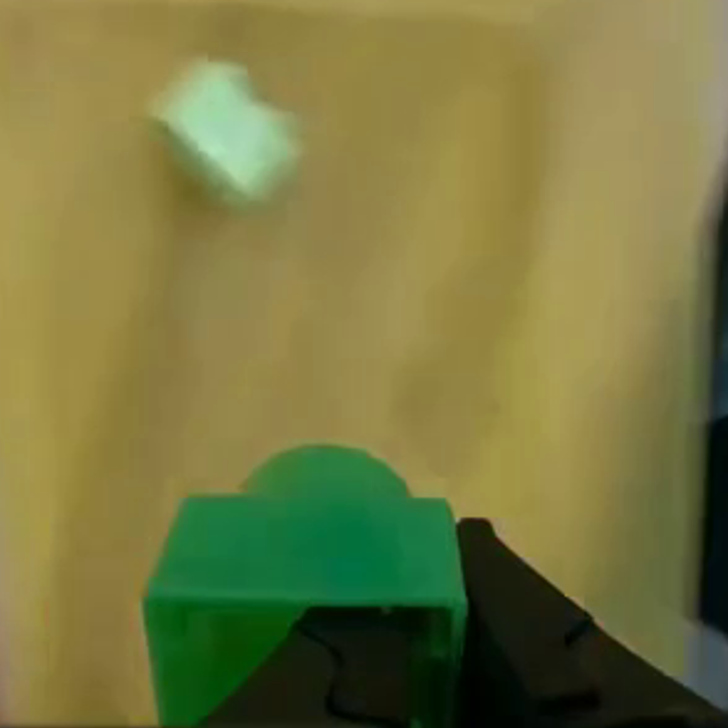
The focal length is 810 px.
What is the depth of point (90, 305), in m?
0.235
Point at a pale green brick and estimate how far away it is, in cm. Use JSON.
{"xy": [224, 132], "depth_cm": 20.5}
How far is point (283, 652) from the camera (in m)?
0.070
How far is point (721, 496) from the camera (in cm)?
31.4
